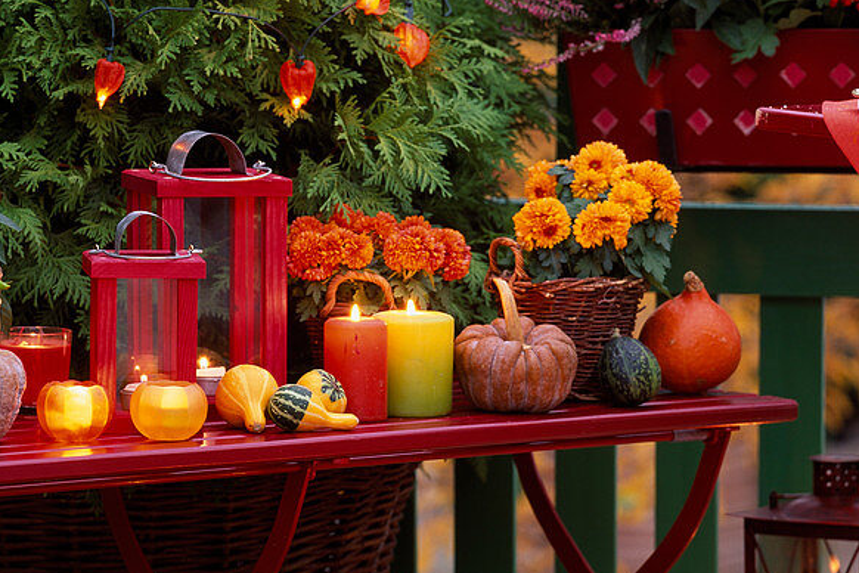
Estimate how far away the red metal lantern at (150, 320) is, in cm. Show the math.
Opposite edges: (142, 210), (121, 406)
Actual size ≈ 30.2 cm
Size in pixels = √((142 − 121)² + (406 − 210)²) = 197 px
Focal length ≈ 4310 px
Distance = focal length × actual size / size in pixels = 4310 × 30.2 / 197 = 660.7 cm
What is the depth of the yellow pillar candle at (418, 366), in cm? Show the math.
Opposite edges: (411, 301), (411, 417)
Actual size ≈ 18.2 cm
Size in pixels = 417 − 301 = 116 px
Distance = focal length × actual size / size in pixels = 4310 × 18.2 / 116 = 676.2 cm
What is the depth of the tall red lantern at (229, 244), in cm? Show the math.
Opposite edges: (207, 132), (207, 366)
Actual size ≈ 37.3 cm
Size in pixels = 366 − 132 = 234 px
Distance = focal length × actual size / size in pixels = 4310 × 37.3 / 234 = 687.0 cm
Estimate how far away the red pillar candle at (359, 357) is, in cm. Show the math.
Opposite edges: (358, 306), (358, 418)
Actual size ≈ 17.6 cm
Size in pixels = 418 − 306 = 112 px
Distance = focal length × actual size / size in pixels = 4310 × 17.6 / 112 = 677.3 cm
